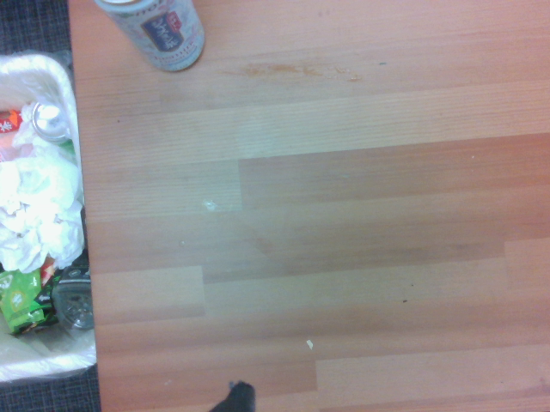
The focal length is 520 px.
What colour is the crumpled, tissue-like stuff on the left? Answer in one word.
White

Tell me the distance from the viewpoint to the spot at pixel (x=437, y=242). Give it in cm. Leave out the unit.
43.2

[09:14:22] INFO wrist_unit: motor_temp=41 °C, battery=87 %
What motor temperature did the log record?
41 °C

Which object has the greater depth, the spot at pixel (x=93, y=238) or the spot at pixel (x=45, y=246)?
spot at pixel (x=45, y=246)

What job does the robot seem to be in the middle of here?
It seems to be clearing rubbish off a table into a bin.

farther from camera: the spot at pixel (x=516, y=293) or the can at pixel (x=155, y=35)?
spot at pixel (x=516, y=293)

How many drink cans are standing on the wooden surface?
Just one

